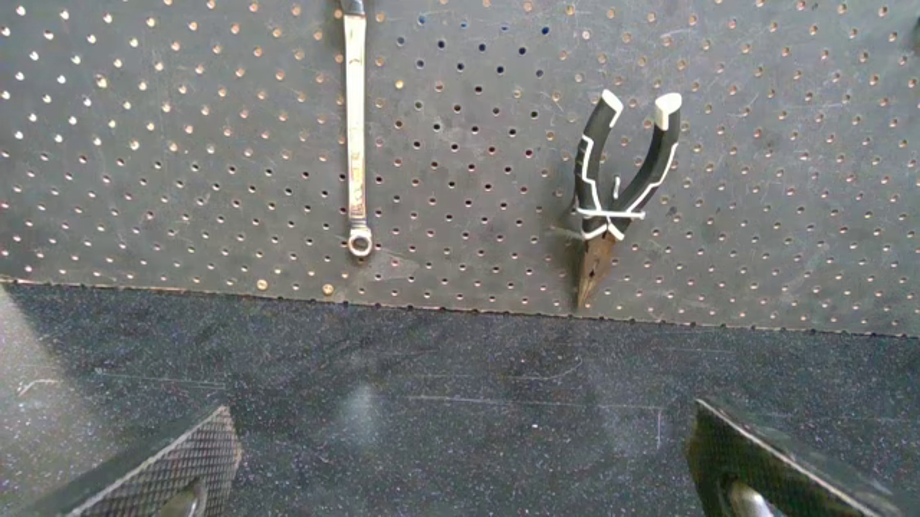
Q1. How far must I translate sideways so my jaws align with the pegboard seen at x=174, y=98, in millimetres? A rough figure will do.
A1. 200mm left.

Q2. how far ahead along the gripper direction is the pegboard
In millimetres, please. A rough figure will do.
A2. 242mm.

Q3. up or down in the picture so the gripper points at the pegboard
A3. Up.

